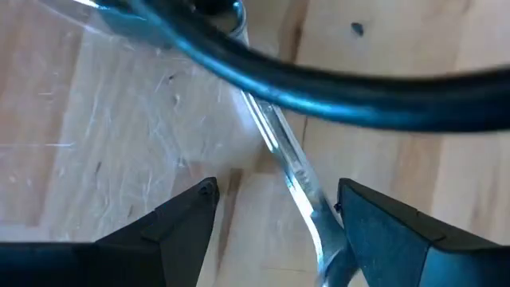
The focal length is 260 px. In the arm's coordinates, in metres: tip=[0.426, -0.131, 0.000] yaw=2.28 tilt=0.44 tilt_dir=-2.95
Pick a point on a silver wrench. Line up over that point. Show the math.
Silver wrench: pixel (291, 172)
Spot straight below the gripper: (275, 188)
Error right in the picture ≈ 0.004 m
Error up in the picture ≈ 0.008 m
Picture right, in the arm's axes = (cos(yaw), sin(yaw)) = (cos(2.28), sin(2.28)) = (-0.651, 0.759)
Picture up, in the arm's axes = (-sin(yaw), cos(yaw)) = (-0.759, -0.651)
Move = error right × picture right + error up × picture up = 0.004 × (-0.651, 0.759) + 0.008 × (-0.759, -0.651) = (-0.009, -0.002) m
Target = tip + move = (0.426, -0.131) + (-0.009, -0.002) = (0.417, -0.133) m
Length of the move = √((-0.009)² + (-0.002)²) = 0.009 m
Lined up before moving (within 0.02 m)? 0.009 < 0.02, so yes
